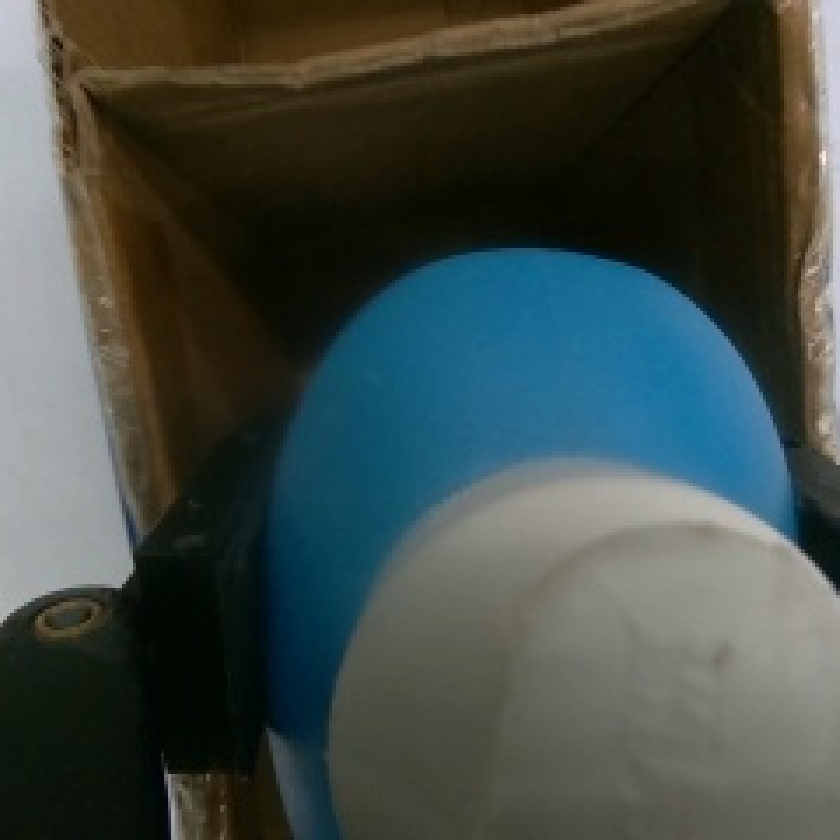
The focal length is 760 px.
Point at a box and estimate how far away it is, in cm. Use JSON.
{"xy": [313, 145], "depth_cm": 13.6}
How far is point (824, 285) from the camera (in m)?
0.105
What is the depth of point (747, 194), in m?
0.115
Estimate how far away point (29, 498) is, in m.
0.275
